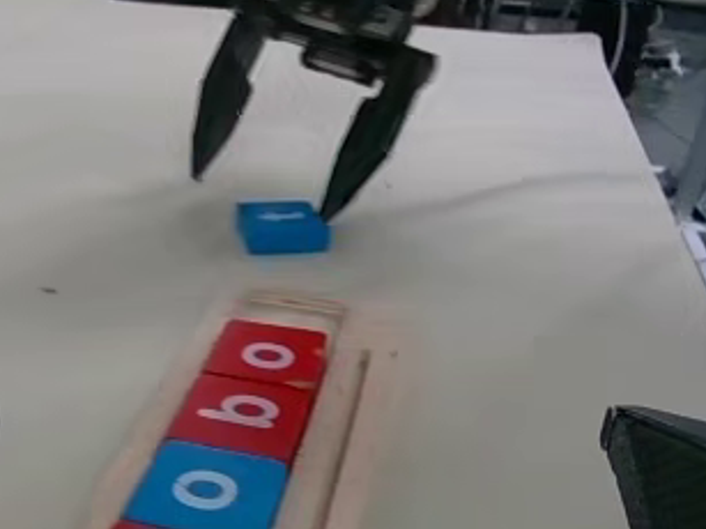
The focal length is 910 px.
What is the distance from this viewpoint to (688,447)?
8.9 centimetres

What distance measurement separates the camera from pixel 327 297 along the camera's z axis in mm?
293

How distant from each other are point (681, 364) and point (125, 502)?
0.18 m

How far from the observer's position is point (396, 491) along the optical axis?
215 mm

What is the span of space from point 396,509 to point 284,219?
0.14 m

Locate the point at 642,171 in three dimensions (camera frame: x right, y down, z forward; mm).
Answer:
(133, -42, 451)

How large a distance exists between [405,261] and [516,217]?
0.07 m

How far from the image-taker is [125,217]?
344 mm

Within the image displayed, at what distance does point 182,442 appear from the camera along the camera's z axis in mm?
205

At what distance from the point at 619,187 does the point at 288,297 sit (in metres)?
0.20

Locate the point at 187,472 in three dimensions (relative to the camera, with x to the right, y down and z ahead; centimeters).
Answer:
(-3.6, 4.6, 19.4)

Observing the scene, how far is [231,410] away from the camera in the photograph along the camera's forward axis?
21.9 cm

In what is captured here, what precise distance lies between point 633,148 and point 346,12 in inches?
8.24

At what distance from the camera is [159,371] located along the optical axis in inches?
9.88

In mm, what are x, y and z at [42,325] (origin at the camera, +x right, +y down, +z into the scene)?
(-94, 18, 268)

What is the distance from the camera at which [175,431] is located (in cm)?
20.9

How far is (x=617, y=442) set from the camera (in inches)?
4.11

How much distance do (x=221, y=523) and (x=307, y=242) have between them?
6.37 inches
